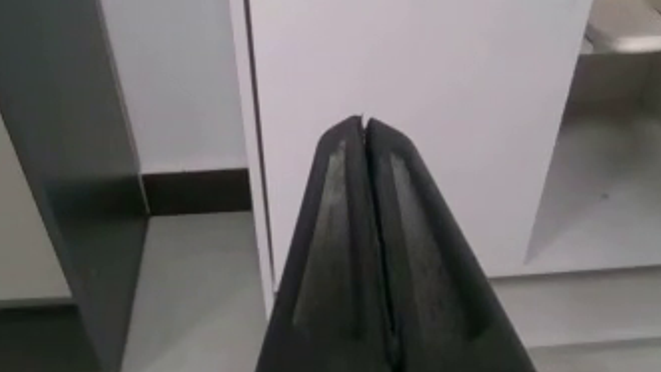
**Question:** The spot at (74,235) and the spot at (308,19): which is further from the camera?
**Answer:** The spot at (74,235)

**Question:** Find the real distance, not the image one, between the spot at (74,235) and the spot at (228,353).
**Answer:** 0.225 metres

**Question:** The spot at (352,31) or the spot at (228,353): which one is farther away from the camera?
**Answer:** The spot at (228,353)

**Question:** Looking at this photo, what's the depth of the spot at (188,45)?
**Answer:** 0.750 metres

